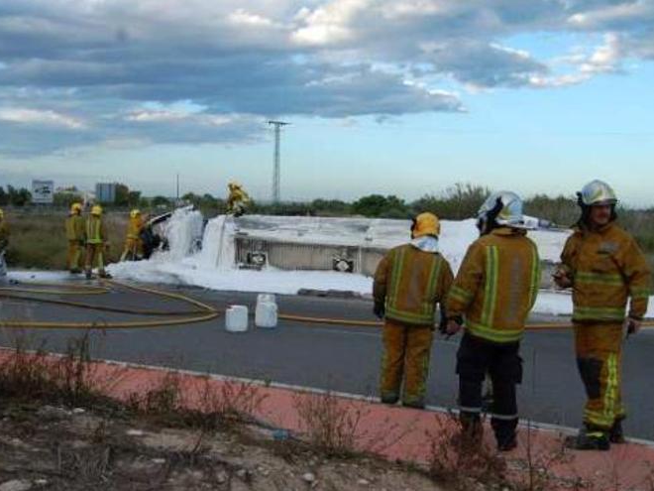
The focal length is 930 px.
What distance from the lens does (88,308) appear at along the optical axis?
50.1ft

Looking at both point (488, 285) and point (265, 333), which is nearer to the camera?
point (488, 285)

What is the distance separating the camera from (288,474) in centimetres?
525

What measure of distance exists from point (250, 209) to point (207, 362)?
79.3 feet

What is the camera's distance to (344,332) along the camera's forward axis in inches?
531

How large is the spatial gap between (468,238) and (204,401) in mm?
15688

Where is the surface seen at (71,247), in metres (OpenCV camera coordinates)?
(-6.62, 0.05, 23.88)

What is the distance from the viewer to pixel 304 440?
5947 mm

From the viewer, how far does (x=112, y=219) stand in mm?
48518

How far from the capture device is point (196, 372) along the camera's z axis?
9338mm

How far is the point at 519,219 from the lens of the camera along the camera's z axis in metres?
6.43

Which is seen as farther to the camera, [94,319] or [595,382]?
[94,319]

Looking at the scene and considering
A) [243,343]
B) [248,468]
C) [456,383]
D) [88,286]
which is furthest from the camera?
[88,286]

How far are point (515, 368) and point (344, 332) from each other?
7.13m

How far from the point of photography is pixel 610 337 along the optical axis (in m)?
6.44

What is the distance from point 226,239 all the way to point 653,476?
18.3m

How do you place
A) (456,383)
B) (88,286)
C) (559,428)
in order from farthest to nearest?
(88,286) → (456,383) → (559,428)

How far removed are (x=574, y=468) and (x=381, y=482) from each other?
4.63 ft

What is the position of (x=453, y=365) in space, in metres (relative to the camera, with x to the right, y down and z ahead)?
(1.44, 1.37, 10.63)

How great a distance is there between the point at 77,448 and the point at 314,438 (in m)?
1.44

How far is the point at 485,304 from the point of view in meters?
6.33

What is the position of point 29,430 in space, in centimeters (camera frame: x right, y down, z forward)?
(-187, 117, 578)

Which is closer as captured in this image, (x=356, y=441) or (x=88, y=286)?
(x=356, y=441)
